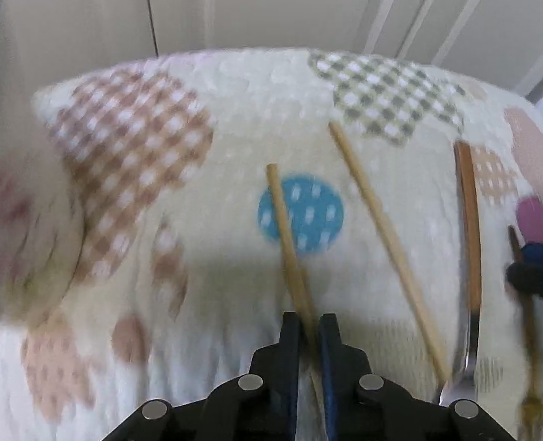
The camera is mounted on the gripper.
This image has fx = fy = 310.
- farther target (the patchwork quilted cloth at 260,89, the brown wooden handle at 471,244): the patchwork quilted cloth
- depth order the point at 524,106 vs the blue dotted circle at 311,217 - farther: the point at 524,106
- the thin dark-gold utensil at 529,318 depth value: 127 mm
- distance from camera to the point at 373,42: 482 mm
- depth of the point at 449,287: 134 mm
- sensor-to-point at 525,145 distance: 190 mm
- depth of the point at 104,307: 120 mm
